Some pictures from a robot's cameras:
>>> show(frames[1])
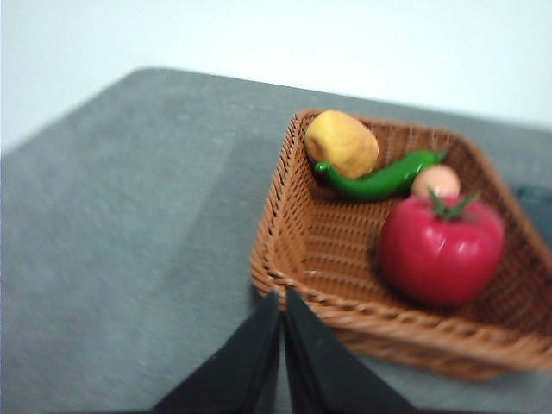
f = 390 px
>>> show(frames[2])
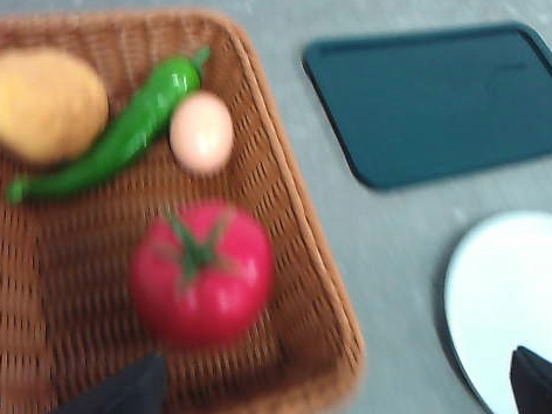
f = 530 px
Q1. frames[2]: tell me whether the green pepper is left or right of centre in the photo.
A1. Left

